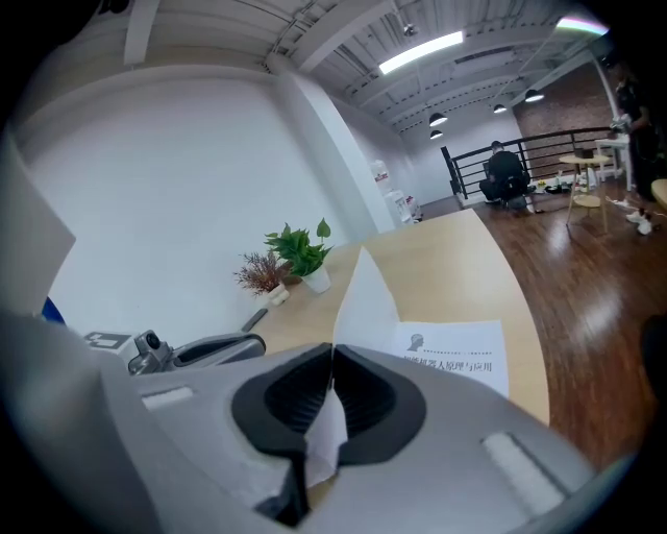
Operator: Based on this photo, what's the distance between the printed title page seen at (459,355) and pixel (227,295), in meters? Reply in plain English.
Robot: The distance of the printed title page seen at (459,355) from pixel (227,295) is about 0.906 meters.
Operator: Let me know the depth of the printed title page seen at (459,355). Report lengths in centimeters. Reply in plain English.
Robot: The distance from the camera to the printed title page seen at (459,355) is 17.6 centimeters.
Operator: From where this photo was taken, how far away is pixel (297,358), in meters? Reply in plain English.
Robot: From the lens, pixel (297,358) is about 0.085 meters away.
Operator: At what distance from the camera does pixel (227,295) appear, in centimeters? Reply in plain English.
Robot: The camera is separated from pixel (227,295) by 70.6 centimeters.
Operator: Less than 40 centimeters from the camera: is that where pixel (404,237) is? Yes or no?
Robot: No
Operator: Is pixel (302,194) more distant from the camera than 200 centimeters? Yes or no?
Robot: No
